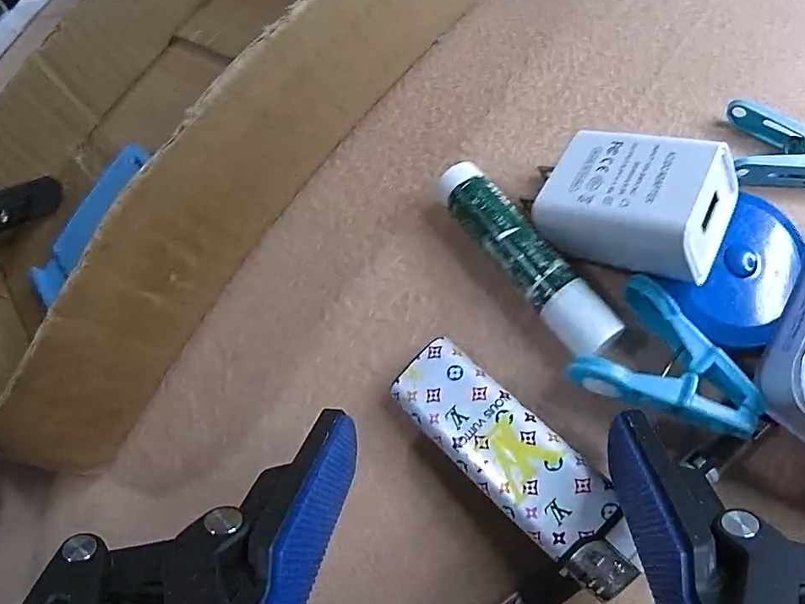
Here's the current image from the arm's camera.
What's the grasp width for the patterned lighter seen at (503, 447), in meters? 0.022 m
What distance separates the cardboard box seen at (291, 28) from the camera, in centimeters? 12.5 cm
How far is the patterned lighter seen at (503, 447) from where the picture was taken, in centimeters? 12.1 cm
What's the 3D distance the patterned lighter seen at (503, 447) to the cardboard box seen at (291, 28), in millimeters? 124 mm
